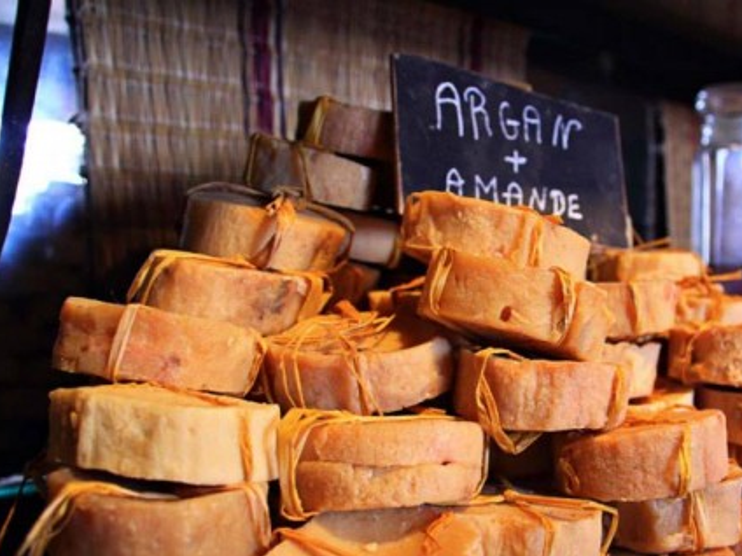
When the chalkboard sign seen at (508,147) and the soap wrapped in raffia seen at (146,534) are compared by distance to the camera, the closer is the soap wrapped in raffia.
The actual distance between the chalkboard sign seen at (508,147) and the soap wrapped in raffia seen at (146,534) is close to 30.3 cm.
